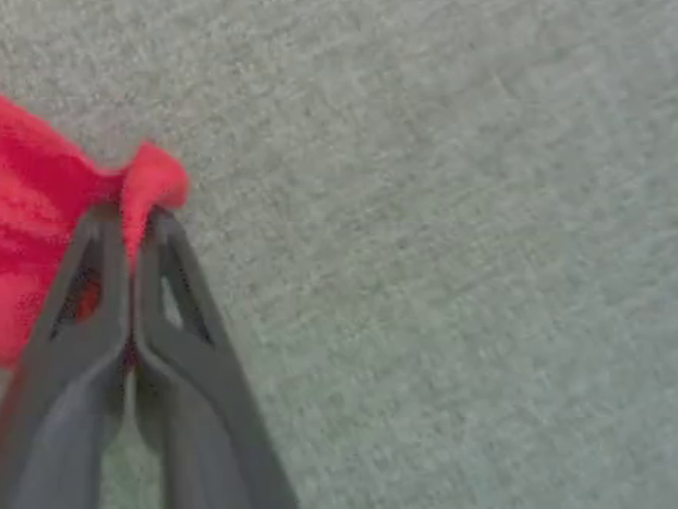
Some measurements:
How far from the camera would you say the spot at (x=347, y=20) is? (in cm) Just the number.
12.4
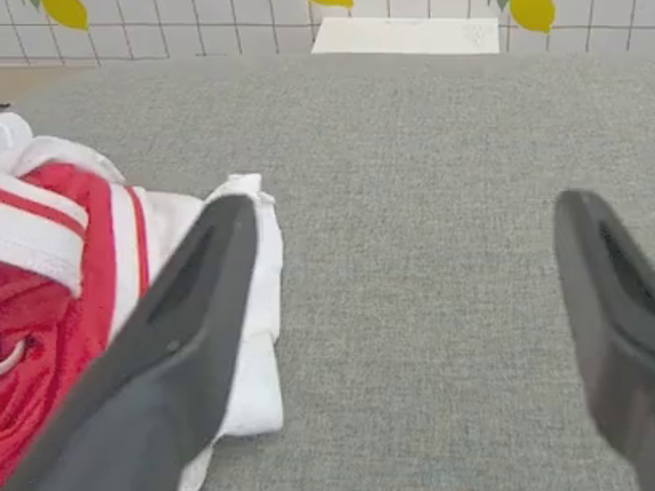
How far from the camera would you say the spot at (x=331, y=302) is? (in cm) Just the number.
29.5
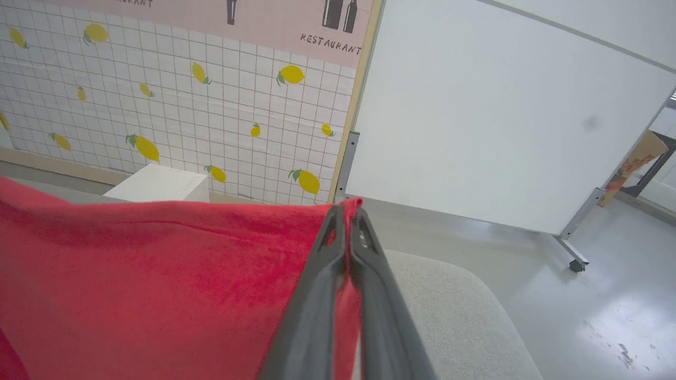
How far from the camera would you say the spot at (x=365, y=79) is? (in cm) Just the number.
94.9
